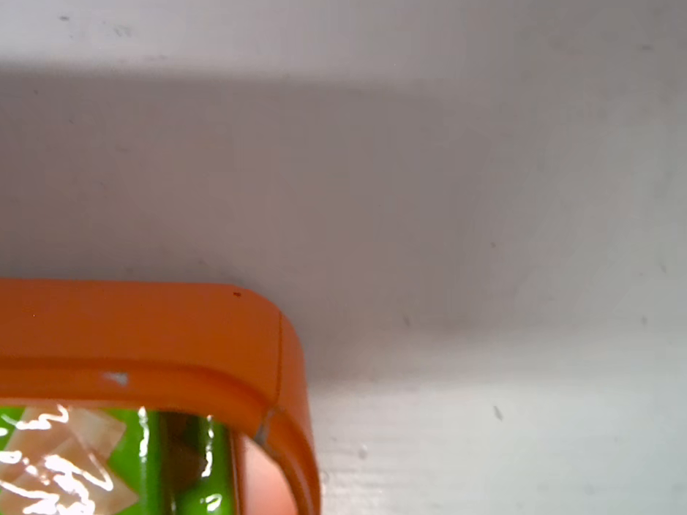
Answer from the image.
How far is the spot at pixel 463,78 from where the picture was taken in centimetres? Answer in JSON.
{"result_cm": 12.6}
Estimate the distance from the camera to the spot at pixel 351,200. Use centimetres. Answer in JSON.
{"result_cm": 12.8}
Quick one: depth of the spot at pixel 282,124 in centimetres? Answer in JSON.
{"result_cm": 12.4}
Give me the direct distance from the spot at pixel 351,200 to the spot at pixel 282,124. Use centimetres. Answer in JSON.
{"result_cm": 2.5}
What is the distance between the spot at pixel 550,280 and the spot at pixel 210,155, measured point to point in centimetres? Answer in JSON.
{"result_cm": 9.3}
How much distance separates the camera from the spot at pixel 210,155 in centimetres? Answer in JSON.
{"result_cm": 12.3}
